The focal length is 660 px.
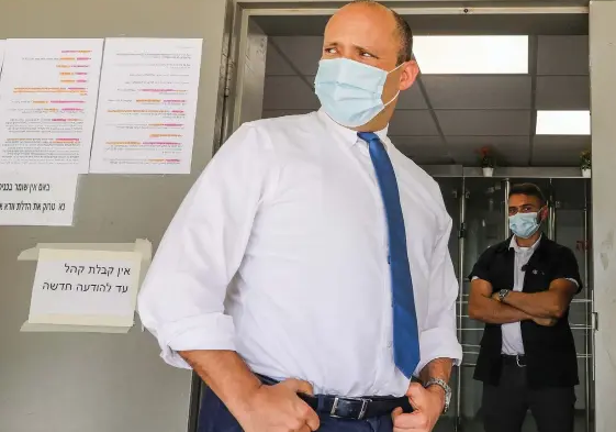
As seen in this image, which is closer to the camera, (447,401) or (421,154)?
(447,401)

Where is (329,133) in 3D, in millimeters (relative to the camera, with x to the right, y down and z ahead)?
(47, -178, 1435)

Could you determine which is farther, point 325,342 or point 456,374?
point 456,374

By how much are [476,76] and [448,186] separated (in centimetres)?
158

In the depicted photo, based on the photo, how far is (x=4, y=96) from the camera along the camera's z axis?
203 centimetres

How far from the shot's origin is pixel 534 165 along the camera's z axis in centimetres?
629

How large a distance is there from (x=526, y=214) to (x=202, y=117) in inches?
78.0

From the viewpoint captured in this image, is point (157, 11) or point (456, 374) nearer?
point (157, 11)

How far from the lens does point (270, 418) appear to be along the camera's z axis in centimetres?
107

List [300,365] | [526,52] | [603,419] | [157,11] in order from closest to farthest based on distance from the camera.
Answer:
1. [300,365]
2. [603,419]
3. [157,11]
4. [526,52]

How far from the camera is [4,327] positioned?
186 centimetres

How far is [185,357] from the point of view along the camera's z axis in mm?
1100

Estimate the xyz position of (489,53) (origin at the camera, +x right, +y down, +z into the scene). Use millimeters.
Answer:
(1088, -976, 4018)

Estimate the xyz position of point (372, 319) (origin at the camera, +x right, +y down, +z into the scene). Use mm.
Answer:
(124, 198, 1271)

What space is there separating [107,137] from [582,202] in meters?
4.71

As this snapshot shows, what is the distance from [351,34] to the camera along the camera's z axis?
140 cm

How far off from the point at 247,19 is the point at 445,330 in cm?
120

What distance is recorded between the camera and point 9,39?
207 centimetres

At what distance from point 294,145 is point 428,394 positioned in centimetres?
56

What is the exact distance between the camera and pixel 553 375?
291 centimetres

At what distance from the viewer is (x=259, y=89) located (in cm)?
226

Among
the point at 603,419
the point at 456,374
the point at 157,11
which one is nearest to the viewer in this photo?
the point at 603,419

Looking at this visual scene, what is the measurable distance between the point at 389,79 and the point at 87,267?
1.00 m
